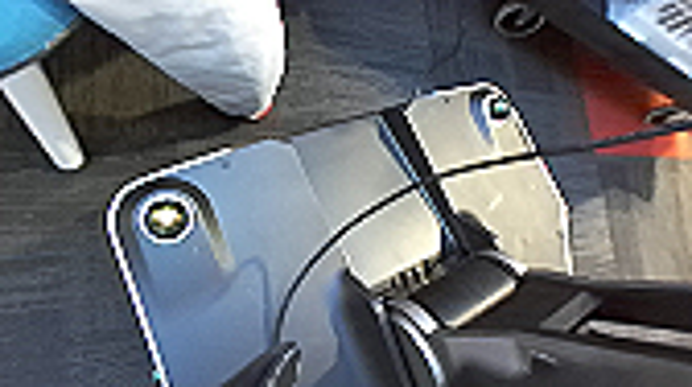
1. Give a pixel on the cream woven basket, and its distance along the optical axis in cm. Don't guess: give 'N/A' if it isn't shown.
N/A
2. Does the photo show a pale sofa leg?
yep
